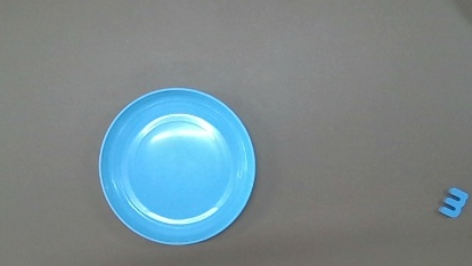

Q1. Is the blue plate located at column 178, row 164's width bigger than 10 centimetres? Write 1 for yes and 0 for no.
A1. 1

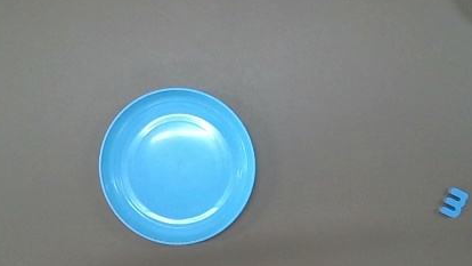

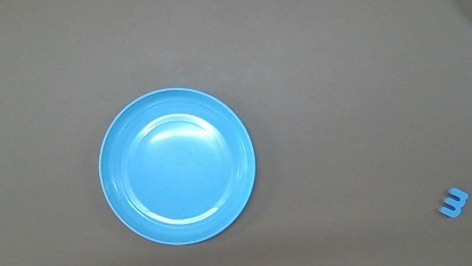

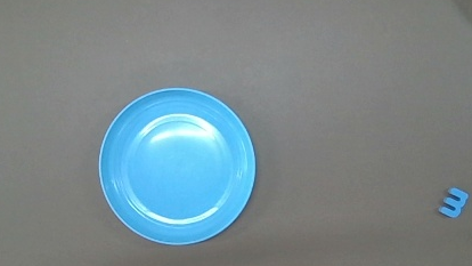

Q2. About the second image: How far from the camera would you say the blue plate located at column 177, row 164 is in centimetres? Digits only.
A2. 57.5

